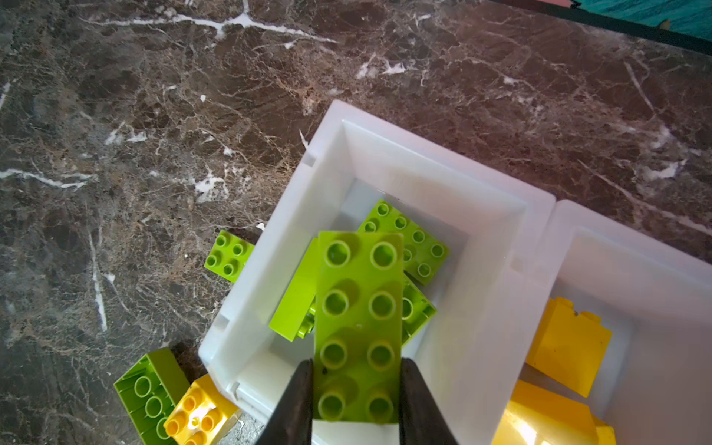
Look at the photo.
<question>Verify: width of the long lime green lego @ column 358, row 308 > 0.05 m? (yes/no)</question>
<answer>No.</answer>
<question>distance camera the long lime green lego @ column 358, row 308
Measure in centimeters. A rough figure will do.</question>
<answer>9 cm.</answer>
